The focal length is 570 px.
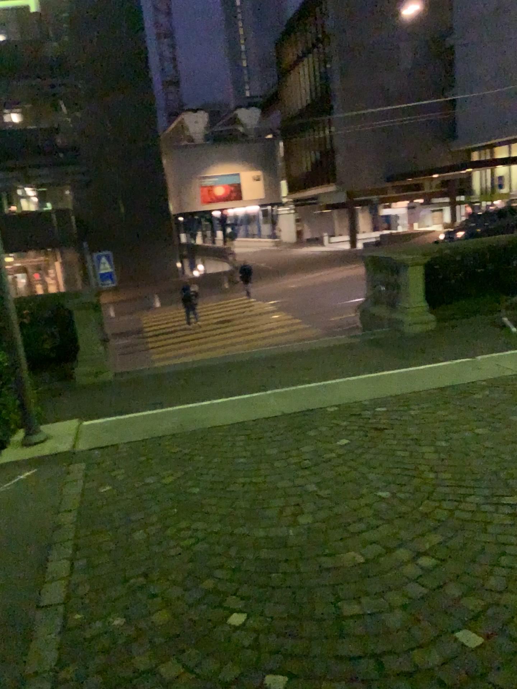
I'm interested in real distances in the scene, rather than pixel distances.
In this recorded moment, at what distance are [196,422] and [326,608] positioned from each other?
2.57m

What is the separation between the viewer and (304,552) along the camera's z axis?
2.75 meters

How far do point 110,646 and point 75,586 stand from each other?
1.61ft

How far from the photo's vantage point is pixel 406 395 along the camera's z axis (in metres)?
4.89

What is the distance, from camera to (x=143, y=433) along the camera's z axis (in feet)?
15.2

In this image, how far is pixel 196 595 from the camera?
2.50 metres

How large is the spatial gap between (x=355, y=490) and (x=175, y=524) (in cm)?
104

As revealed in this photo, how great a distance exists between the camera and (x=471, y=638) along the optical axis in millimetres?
2096

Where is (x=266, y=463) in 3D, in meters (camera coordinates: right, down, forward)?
(0.06, 0.84, 3.83)

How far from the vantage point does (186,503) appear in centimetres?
336

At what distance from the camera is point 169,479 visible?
12.2 feet

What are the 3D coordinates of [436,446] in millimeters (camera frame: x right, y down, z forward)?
(1174, 721, 3768)

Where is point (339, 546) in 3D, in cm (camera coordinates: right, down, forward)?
(39, 101, 277)

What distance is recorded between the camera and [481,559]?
8.33 ft

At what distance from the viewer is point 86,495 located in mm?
3592

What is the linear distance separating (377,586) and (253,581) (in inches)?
21.3

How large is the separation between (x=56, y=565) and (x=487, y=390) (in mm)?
3520
